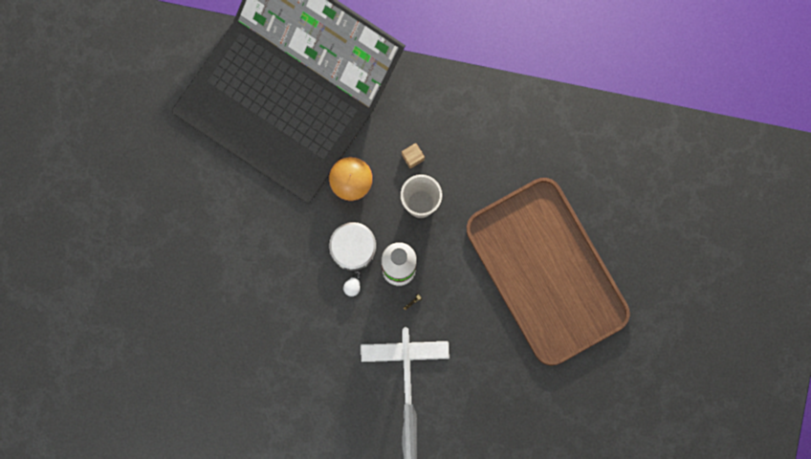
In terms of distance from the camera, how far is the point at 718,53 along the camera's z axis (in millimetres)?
5533

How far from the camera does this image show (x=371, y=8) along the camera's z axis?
5.545m

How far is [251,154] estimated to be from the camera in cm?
456.8

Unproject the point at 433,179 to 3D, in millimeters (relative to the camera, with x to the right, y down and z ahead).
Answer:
(51, -91, 4474)

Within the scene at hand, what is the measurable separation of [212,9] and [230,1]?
42 millimetres

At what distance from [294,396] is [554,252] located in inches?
21.51

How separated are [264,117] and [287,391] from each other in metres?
0.511

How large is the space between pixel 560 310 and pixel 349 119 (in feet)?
1.731

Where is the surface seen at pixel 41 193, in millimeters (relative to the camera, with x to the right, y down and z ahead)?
(-673, -66, 4568)

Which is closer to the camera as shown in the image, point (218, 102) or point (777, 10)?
point (218, 102)

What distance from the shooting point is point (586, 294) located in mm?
4541

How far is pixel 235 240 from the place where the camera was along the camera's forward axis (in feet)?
14.948

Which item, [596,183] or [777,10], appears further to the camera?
[777,10]

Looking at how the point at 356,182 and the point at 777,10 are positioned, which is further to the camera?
the point at 777,10

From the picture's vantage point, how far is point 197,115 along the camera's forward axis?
4579 millimetres

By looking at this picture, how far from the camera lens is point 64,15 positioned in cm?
461.9

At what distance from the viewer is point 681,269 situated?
455.1 centimetres
